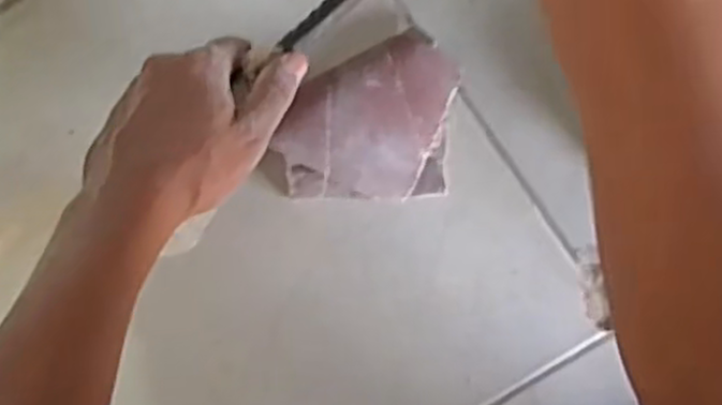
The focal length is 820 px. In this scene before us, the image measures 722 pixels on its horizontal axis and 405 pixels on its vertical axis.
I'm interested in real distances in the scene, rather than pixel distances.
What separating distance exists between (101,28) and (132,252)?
0.210 metres

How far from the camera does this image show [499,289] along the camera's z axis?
53.3cm

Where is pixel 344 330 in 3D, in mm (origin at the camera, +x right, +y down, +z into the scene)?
(-12, 82, 533)

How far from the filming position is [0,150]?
0.529m

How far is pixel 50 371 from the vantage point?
35.0cm

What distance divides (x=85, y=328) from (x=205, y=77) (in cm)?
14.1

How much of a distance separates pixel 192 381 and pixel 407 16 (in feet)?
0.906

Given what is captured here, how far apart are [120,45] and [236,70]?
0.129m

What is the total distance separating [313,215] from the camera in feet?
1.735

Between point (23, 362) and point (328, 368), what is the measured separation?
23.0 cm

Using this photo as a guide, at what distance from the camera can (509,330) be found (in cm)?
53.3

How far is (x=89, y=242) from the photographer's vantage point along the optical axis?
0.378 m

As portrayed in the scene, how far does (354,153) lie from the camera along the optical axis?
0.511 m

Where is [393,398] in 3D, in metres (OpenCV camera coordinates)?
(0.018, 0.124, 0.532)

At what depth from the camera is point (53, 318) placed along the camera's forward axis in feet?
1.173

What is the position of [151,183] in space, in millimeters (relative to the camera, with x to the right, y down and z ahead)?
(-104, -9, 398)

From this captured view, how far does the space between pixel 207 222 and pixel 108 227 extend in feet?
0.458

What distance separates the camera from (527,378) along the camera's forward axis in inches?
20.93
